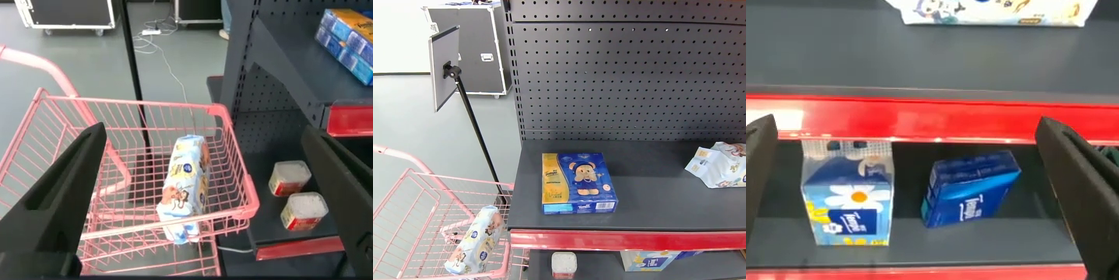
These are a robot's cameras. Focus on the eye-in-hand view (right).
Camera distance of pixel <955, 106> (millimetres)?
310

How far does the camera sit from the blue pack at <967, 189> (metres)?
0.605

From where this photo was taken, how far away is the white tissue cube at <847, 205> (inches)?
20.7

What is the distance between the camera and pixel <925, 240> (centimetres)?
67.0

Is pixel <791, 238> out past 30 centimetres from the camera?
yep

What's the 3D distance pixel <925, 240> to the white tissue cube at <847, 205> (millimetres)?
207

